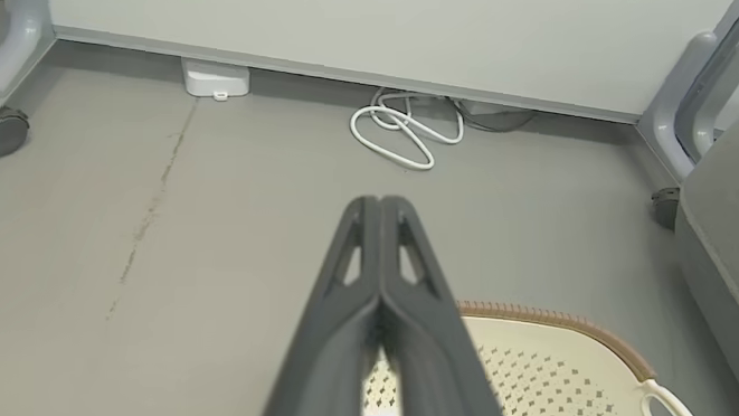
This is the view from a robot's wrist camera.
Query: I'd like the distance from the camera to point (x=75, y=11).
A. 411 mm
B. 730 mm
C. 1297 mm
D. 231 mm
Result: B
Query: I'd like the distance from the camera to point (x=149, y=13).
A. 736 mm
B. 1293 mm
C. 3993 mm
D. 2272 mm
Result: A
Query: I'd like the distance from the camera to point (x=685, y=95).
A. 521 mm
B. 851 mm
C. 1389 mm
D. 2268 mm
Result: B
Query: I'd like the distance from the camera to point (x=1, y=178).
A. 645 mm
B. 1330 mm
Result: A
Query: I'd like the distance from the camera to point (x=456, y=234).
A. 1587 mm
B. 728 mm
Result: B
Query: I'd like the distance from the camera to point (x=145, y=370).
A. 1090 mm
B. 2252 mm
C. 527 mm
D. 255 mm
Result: C
